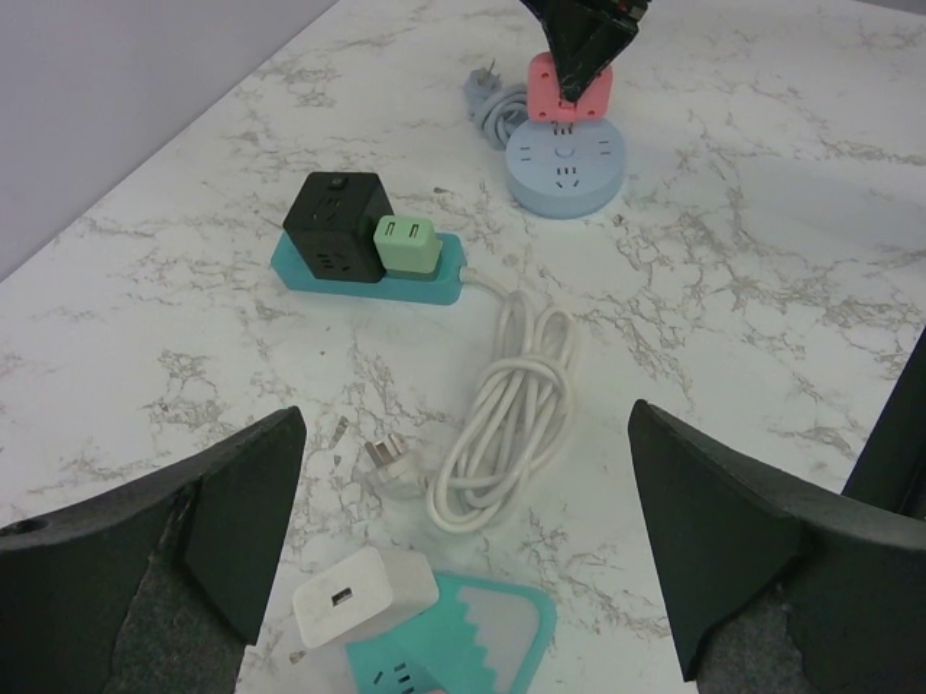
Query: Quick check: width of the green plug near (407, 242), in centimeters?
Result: That'd be about 4.7 cm.
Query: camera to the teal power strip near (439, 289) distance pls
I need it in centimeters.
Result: It's 44.2 cm away.
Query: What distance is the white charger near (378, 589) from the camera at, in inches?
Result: The white charger near (378, 589) sits about 10.7 in away.
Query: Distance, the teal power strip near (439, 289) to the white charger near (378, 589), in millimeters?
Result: Just about 235 mm.
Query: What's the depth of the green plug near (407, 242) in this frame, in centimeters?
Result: Somewhere near 39.8 cm.
